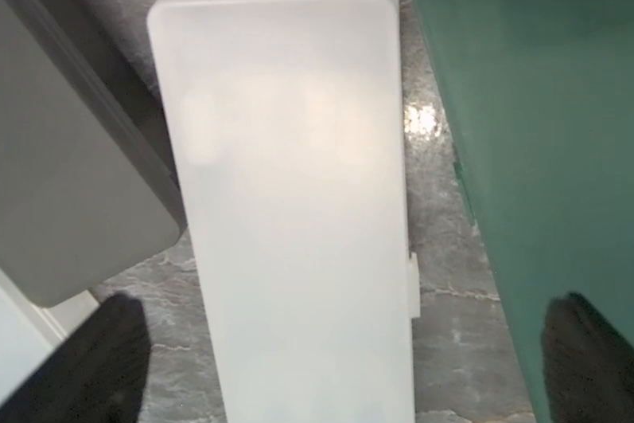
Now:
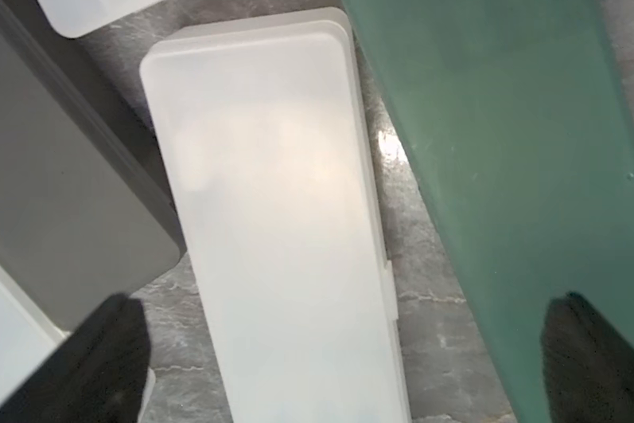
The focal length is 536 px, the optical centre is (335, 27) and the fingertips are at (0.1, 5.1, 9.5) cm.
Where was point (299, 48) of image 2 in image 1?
[338, 8]
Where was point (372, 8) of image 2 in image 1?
out of view
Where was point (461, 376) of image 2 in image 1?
[472, 373]
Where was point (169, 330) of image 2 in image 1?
[155, 308]
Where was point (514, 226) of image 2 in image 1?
[566, 227]
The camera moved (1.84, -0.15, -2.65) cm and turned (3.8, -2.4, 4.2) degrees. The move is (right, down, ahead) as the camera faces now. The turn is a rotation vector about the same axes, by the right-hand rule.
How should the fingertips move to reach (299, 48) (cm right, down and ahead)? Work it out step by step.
Match in image 1: (338, 8)
Lens distortion: small
Without the rotation = (338, 8) rotated by (-3.8, 2.4, -4.2) degrees = (360, 43)
Parallax in x = 360 - 299 = 61 px
Pixels from centre = 360 - 335 = 25 px
Depth = (focal length * move right - pixels from centre * move ahead) / parallax = (536 * 1.84 - 25 * (-2.65)) / 61 = (986.24 - (-66.25)) / 61 = 1052.49 / 61 = 17.3 cm
Right of the camera = (x - centre x) * depth / focal length = (299 - 335) * 17.3 / 536 = -1.2 cm
Down from the camera = (y - centre y) * depth / focal length = (48 - 27) * 17.3 / 536 = 0.7 cm
Offset = (right, down, depth) - fingertips = (-1.2, 0.7, 17.3) - (0.1, 5.1, 9.5) = (-1.3, -4.4, 7.8) cm
Between the fingers? no
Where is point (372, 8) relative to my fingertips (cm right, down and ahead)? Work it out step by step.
Match in image 1: out of view, so can't triangulate
Depth: about 15.8 cm
Right of the camera = (x - centre x) * depth / focal length = (372 - 335) * 15.8 / 536 = 1.1 cm
Down from the camera = (y - centre y) * depth / focal length = (8 - 27) * 15.8 / 536 = -0.6 cm
Offset = (right, down, depth) - fingertips = (1.1, -0.6, 15.8) - (0.1, 5.1, 9.5) = (1.0, -5.7, 6.3) cm
Between the fingers? no
